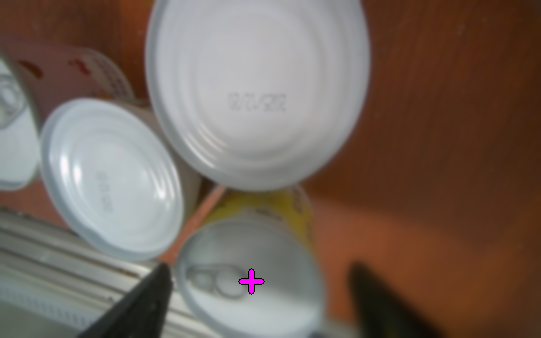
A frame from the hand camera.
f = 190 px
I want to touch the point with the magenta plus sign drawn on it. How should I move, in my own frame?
0.003 m to the left; 0.001 m down; 0.003 m back
